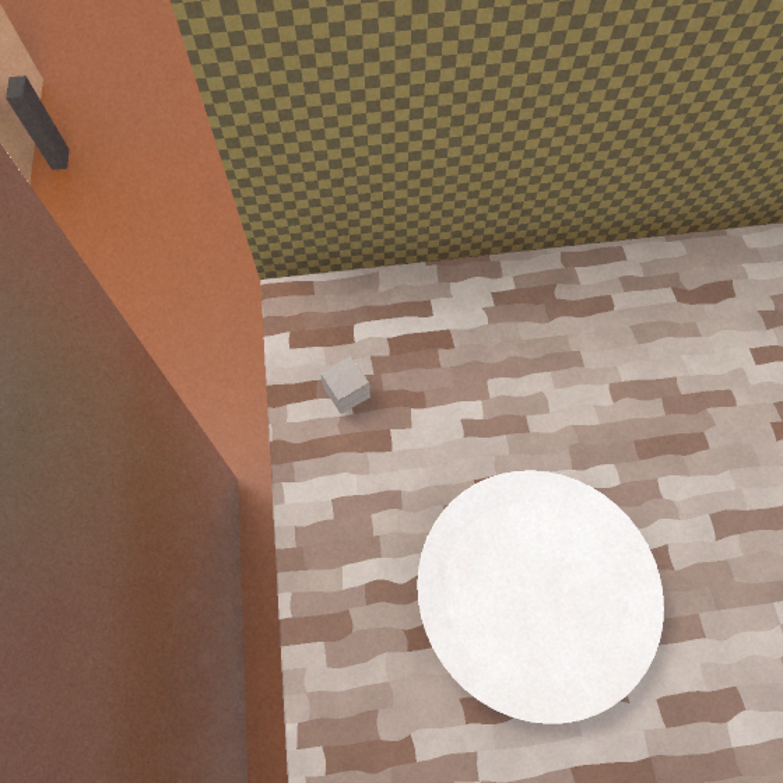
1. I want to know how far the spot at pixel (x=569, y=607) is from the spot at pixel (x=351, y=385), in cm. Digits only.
36.0
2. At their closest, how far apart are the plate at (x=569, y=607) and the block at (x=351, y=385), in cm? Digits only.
17.4
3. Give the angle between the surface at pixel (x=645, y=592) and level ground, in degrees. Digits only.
33
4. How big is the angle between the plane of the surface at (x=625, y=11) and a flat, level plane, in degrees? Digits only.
90
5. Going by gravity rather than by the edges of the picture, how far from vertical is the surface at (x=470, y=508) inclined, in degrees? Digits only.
57
